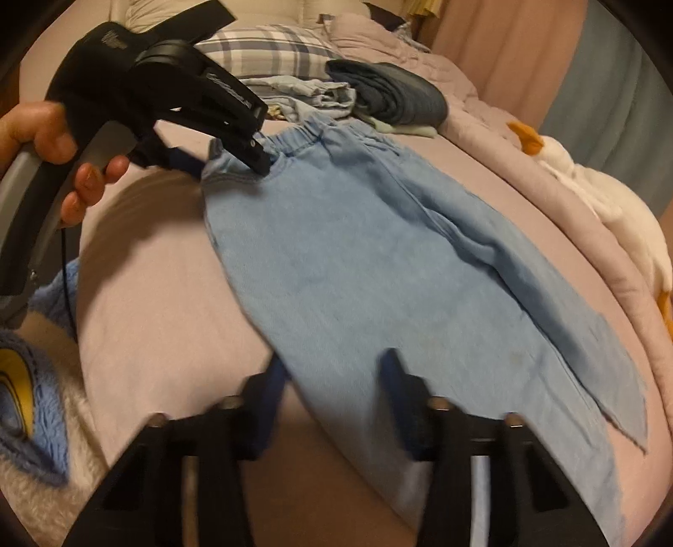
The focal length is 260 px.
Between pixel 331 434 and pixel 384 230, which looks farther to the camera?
pixel 384 230

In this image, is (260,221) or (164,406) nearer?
(164,406)

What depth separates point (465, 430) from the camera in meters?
0.06

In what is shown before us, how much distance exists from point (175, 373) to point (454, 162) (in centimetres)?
45.2

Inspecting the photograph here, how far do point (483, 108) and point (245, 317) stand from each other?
1106mm

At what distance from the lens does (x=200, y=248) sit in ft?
0.43

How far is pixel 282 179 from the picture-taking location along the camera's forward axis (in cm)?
17.4

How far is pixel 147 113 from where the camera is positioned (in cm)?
7.7

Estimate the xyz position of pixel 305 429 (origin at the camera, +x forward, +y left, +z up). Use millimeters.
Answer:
(89, 12, -56)

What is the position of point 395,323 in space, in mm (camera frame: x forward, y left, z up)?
(125, -29, -19)

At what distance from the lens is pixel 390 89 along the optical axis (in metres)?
0.32

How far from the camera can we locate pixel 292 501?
70 mm

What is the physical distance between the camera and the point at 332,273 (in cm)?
13.7

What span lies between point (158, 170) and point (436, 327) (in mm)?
250

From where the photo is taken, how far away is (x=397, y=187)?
0.18m

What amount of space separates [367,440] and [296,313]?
65mm

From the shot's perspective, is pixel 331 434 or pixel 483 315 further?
pixel 483 315

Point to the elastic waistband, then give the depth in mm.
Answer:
[301, 139], 190 mm
